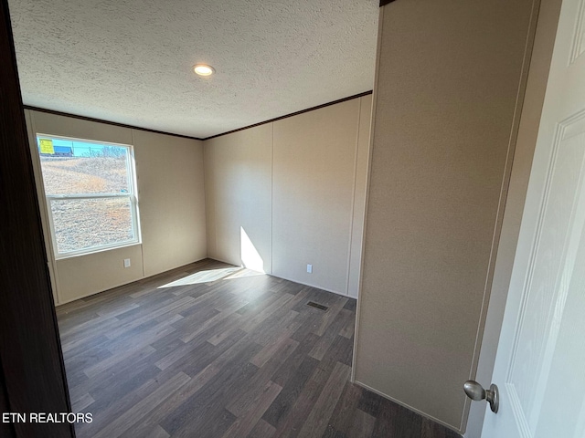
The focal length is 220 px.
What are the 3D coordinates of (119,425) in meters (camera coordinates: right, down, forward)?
(-1.10, 1.32, 1.40)

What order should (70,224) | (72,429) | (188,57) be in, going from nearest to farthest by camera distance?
(72,429), (188,57), (70,224)

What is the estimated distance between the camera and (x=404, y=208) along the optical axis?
4.41 feet

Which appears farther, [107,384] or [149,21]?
[107,384]

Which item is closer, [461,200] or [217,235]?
[461,200]

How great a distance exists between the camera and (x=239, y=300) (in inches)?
115

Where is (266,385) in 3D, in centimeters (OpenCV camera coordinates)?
(-20, 128, 169)

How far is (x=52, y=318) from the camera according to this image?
583mm

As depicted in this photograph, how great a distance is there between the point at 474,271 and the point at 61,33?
2754mm

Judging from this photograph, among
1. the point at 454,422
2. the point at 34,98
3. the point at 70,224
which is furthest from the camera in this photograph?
the point at 70,224

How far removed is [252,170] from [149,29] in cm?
238

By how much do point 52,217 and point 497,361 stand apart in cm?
402

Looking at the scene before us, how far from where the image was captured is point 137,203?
11.1 feet

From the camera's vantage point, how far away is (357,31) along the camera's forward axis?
1465mm

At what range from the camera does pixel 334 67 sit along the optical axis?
6.24ft

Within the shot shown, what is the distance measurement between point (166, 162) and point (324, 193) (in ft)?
8.90

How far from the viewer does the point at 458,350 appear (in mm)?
1296

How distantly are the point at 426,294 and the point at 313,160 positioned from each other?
7.13ft

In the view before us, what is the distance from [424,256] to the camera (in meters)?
1.33

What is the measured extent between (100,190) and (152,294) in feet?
5.25

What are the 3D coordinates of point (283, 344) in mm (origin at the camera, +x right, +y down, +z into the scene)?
(-84, 1215, 2131)

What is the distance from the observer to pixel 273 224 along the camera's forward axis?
3576 mm

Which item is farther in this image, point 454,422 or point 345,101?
point 345,101
